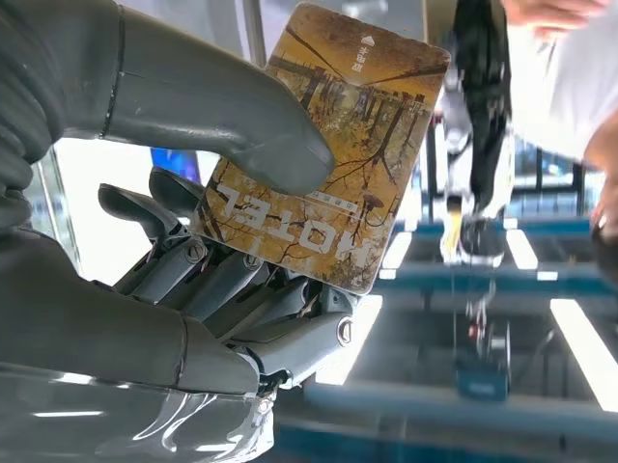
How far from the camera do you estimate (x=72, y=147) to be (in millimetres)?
2918

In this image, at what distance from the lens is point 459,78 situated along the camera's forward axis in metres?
1.873

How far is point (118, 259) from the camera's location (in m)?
3.253

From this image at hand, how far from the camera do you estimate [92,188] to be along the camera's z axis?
3.047 metres

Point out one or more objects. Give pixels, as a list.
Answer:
- room key (330,145)

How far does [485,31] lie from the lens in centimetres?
188.6

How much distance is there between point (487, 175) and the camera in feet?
6.251

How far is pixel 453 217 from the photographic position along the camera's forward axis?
2.090 meters

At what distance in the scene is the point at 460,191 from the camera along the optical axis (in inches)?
74.33
